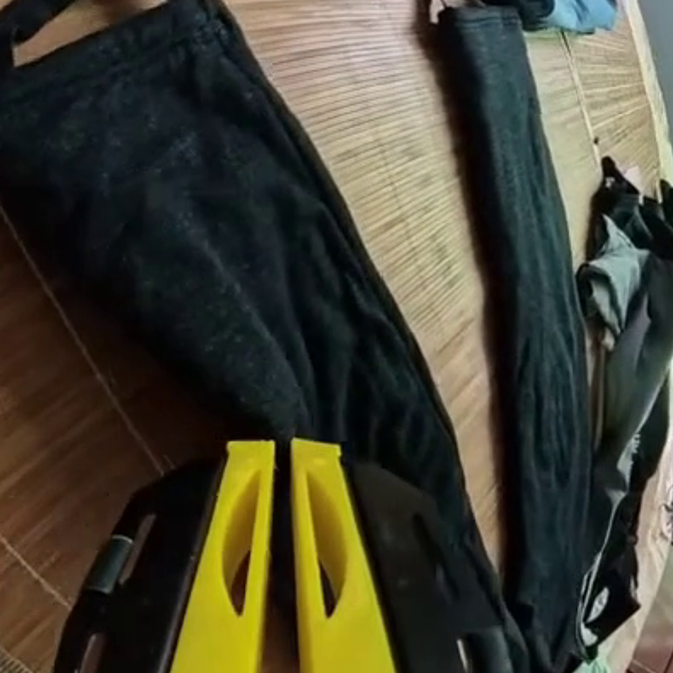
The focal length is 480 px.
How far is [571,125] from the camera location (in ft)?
1.88

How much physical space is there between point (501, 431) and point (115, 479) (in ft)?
1.23

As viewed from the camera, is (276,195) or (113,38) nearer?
(113,38)

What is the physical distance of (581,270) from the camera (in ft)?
1.86

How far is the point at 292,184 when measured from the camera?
0.23 metres

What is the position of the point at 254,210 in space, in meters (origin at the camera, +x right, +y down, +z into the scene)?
(-0.036, -0.059, 0.219)

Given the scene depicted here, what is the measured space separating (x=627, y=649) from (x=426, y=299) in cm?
192.4

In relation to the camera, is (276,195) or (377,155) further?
(377,155)

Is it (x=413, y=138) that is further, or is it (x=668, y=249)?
(x=668, y=249)

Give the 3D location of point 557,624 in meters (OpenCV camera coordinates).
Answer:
(0.384, 0.447, 0.655)

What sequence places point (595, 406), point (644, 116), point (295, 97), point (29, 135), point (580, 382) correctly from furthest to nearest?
point (644, 116) → point (595, 406) → point (580, 382) → point (295, 97) → point (29, 135)

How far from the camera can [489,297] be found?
16.49 inches

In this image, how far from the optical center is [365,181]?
29.9 cm

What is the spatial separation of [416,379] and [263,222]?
0.13 metres

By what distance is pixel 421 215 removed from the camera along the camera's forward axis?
345 mm

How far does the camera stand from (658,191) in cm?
108.0

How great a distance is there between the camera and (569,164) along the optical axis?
56.3cm

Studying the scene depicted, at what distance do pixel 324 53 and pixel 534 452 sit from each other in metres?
0.41

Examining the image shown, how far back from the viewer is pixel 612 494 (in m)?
0.71

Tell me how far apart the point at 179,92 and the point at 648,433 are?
0.90 metres

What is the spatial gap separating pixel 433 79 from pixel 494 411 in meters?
0.29

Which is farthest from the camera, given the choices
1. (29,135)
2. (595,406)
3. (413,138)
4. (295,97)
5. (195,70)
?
(595,406)

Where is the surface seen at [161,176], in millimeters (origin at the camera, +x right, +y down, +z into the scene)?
(-66, -65, 180)
